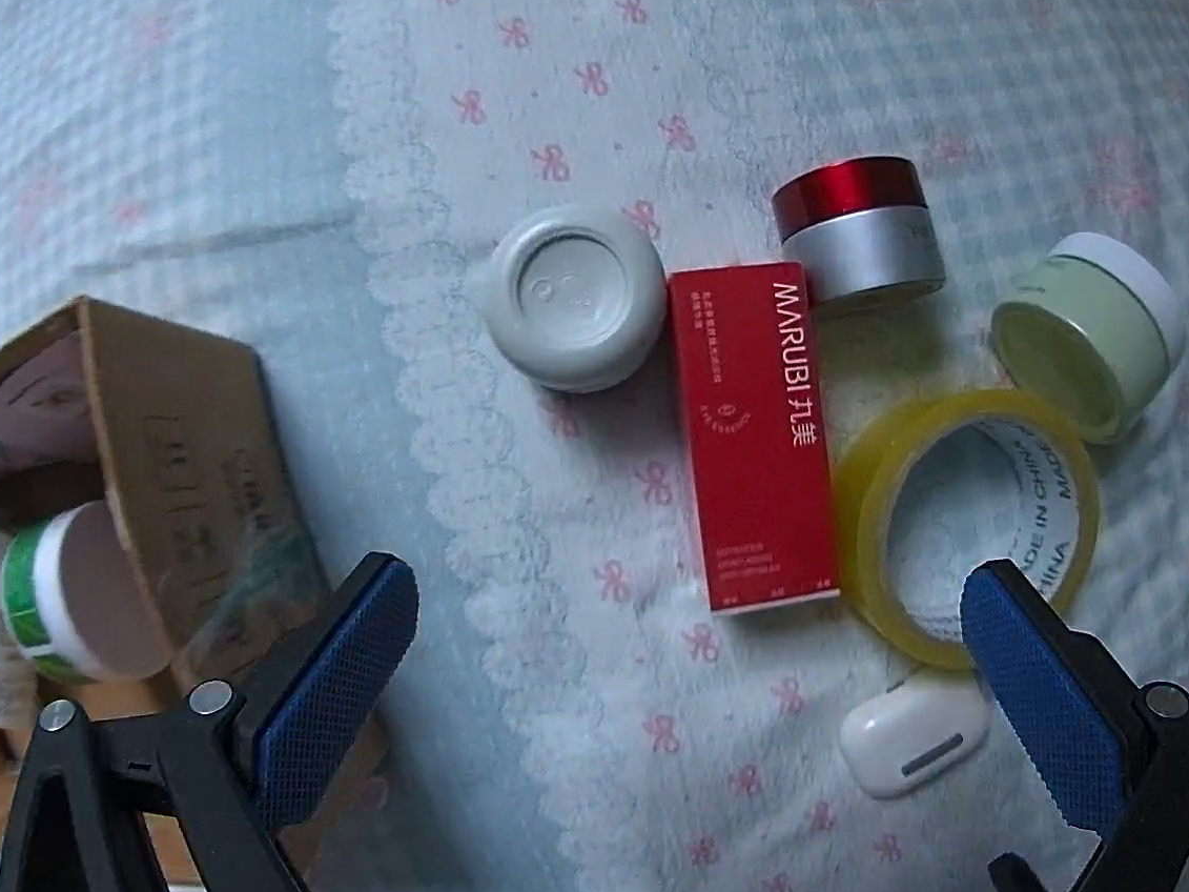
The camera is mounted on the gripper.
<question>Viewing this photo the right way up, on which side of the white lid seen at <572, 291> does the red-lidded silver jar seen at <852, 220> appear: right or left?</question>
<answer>right</answer>
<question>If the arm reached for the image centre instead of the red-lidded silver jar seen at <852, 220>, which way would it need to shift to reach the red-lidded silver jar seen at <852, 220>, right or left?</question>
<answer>right</answer>
